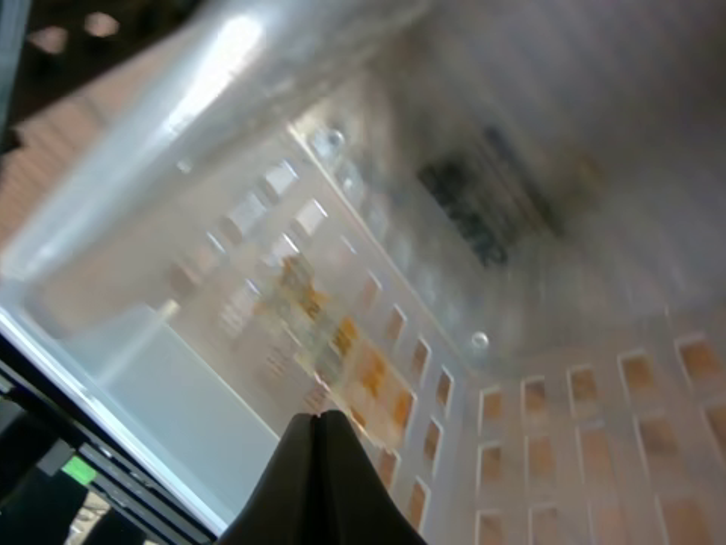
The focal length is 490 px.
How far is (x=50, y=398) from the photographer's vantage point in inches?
9.91

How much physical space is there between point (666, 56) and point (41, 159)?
0.197 metres

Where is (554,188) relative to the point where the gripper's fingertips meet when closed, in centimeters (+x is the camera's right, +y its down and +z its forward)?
(6.2, -5.7, 4.4)

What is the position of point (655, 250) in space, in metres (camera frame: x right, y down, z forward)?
(0.078, -0.006, 0.141)

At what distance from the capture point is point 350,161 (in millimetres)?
153

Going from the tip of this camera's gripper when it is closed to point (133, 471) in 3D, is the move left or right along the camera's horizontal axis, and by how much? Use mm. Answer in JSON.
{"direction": "left", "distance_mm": 122}

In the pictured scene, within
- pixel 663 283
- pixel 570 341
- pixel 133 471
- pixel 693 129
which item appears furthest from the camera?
pixel 133 471

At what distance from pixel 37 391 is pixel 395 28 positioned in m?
0.257

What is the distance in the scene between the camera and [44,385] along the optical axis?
249 mm

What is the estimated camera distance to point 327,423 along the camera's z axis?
86 mm

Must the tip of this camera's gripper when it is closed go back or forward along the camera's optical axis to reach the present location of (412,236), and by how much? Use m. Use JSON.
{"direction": "forward", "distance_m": 0.067}

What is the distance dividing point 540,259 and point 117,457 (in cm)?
24.9

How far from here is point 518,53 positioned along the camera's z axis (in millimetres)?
122

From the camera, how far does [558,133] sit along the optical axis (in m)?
0.130

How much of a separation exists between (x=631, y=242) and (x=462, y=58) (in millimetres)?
68

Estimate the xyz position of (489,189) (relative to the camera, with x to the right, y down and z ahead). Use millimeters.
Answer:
(35, -23, 144)

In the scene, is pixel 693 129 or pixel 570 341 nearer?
pixel 693 129

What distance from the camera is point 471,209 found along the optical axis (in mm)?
149

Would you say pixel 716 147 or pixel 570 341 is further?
pixel 570 341

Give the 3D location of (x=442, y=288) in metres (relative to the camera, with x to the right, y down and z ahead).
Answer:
(0.026, 0.005, 0.168)

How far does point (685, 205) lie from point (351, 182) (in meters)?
0.089

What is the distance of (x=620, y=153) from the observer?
0.422ft

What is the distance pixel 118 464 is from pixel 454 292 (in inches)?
8.86

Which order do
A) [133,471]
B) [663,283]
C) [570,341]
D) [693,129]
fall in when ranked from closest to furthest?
[693,129] → [663,283] → [570,341] → [133,471]

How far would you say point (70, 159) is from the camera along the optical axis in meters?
0.170

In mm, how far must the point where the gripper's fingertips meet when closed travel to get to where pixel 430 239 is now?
85

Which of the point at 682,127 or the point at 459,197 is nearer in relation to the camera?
the point at 682,127
